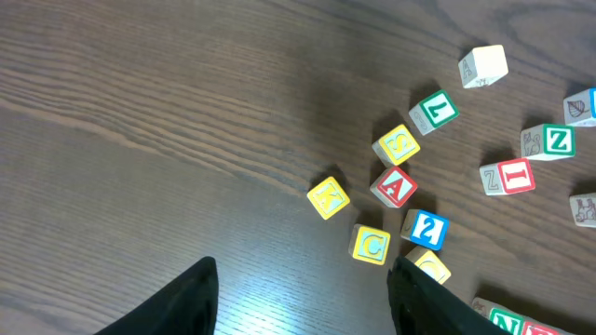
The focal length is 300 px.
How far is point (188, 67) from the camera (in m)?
0.330
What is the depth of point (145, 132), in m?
0.322
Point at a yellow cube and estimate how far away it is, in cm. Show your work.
Pixel: (328, 196)
Endpoints: (315, 207), (341, 188)
Size in the image = sqrt((341 - 315)**2 + (207 - 188)**2) = 32 px
True size ~ 3.0 cm
Depth = focal length * true size / size in the image = 300 * 3.0 / 32 = 28.1 cm
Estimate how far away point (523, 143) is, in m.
0.309
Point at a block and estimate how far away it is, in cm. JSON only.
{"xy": [482, 64], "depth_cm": 29.2}
